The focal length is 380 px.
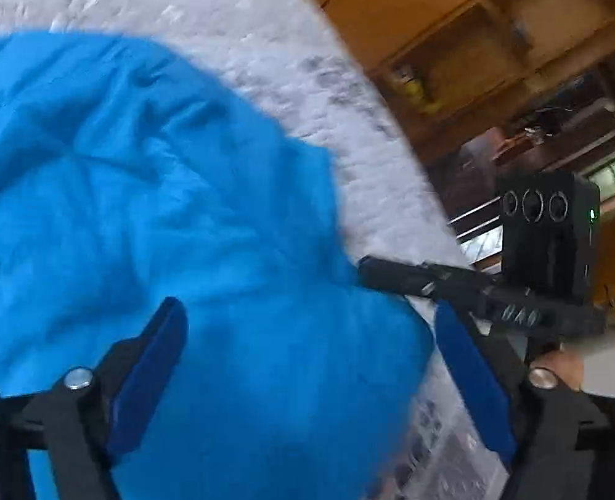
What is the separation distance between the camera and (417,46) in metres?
1.244

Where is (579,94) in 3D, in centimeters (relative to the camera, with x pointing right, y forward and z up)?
(238.4, 245.3, 127.9)

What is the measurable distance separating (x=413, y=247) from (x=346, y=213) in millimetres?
118

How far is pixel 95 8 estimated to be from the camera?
0.235m

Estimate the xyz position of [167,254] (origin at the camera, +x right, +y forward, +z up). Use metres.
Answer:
(-0.076, 0.196, -0.003)

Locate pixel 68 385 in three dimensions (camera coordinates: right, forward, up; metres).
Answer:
(-0.057, 0.073, -0.034)

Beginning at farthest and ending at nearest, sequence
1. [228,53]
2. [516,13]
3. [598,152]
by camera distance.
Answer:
[598,152] > [516,13] > [228,53]

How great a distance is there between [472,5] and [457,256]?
3.610 ft

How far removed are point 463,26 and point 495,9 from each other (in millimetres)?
160

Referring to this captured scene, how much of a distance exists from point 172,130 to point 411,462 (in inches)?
13.51

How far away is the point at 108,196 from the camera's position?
0.188m

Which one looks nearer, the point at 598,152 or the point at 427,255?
the point at 427,255

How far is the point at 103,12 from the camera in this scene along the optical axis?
240 mm

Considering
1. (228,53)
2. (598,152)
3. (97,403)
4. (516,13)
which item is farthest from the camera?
(598,152)

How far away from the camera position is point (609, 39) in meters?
1.077

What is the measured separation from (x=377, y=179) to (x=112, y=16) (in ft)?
1.061

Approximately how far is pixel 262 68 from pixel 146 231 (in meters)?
0.227

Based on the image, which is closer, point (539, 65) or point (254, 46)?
point (254, 46)

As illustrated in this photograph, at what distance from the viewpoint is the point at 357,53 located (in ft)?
4.446

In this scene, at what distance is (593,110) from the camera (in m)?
2.447

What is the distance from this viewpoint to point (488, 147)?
305.1 cm

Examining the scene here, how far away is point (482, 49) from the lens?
4.253ft

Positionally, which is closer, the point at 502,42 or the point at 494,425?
the point at 494,425
